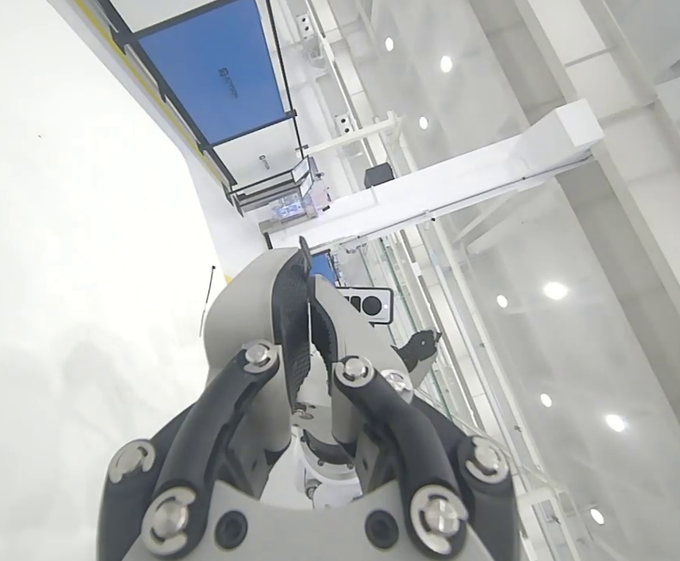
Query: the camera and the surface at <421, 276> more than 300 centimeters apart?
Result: yes
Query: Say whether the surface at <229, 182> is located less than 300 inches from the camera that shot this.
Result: yes
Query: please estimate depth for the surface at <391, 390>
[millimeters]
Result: about 87 millimeters
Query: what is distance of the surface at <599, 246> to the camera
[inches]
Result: about 122.2 inches
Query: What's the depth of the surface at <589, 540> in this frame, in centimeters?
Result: about 415.6 centimeters
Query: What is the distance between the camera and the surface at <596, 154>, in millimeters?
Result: about 2664 millimeters
